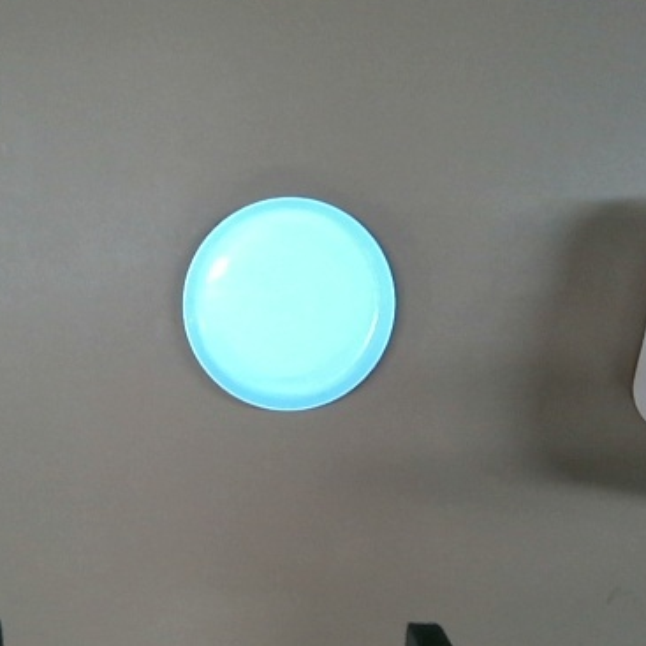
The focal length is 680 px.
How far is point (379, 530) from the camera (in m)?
0.646
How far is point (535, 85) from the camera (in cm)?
57.9
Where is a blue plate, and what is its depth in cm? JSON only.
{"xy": [289, 282], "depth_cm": 60.8}
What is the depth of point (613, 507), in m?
0.632
